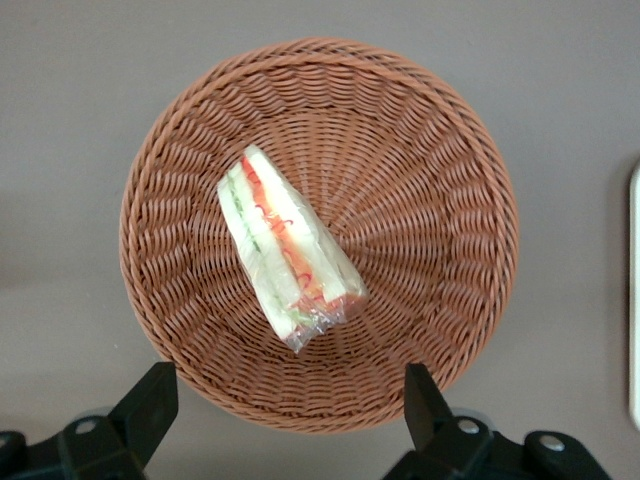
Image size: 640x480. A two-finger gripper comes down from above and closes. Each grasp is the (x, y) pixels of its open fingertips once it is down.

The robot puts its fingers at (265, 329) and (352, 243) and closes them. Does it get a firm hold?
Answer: Yes

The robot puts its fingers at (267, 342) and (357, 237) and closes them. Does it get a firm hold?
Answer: Yes

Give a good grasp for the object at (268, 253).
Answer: [[248, 303], [340, 235]]

